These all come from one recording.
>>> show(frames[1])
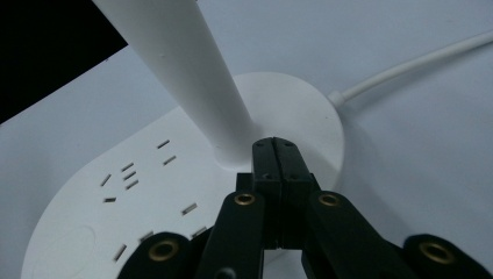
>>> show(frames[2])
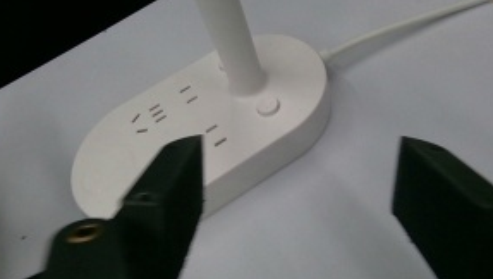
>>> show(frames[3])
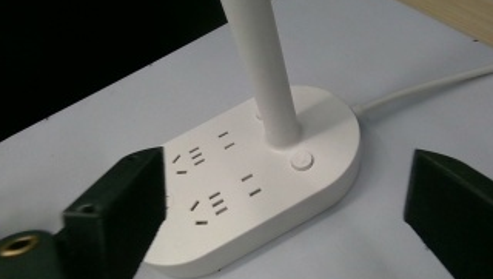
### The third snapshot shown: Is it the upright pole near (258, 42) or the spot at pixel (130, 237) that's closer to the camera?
The spot at pixel (130, 237) is nearer.

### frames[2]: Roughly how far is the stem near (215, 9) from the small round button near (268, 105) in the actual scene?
6.9cm or so.

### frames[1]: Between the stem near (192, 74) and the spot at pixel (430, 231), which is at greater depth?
The spot at pixel (430, 231), I'd say.

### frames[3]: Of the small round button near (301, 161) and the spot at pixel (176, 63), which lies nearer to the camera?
The small round button near (301, 161) is closest.

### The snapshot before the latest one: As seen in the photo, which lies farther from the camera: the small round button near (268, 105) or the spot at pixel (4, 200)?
The spot at pixel (4, 200).

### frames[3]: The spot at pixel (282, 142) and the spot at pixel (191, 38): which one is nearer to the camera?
The spot at pixel (282, 142) sits closer.

